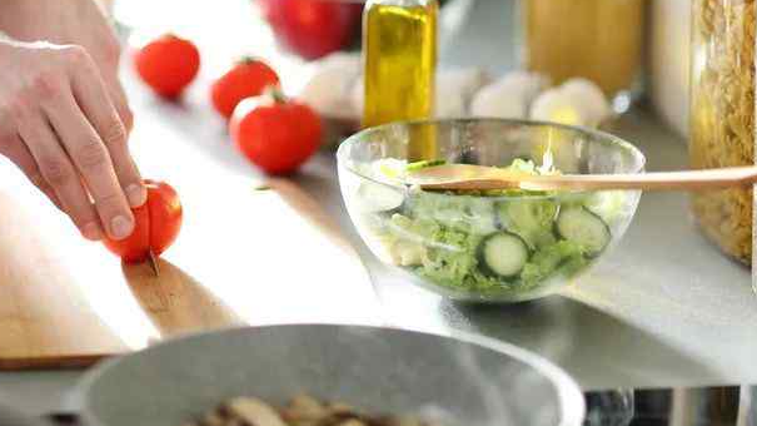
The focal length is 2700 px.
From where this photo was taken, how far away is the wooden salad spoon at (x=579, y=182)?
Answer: 1.82 meters.
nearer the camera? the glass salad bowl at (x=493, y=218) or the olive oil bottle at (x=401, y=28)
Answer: The glass salad bowl.
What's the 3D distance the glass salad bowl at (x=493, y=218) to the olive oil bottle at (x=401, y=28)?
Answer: 0.35 meters.
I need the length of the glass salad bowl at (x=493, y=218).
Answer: 0.20 meters.
